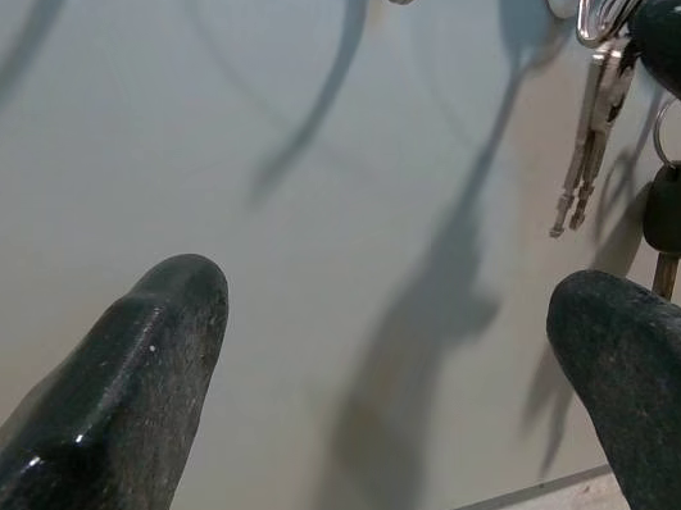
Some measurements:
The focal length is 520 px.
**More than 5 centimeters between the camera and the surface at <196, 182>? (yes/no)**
yes

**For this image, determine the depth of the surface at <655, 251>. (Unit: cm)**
19.5 centimeters

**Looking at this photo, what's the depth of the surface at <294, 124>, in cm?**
12.0 centimeters

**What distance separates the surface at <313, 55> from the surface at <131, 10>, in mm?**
39 millimeters

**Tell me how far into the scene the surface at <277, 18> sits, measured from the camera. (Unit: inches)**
4.4 inches

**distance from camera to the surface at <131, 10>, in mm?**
100 millimeters

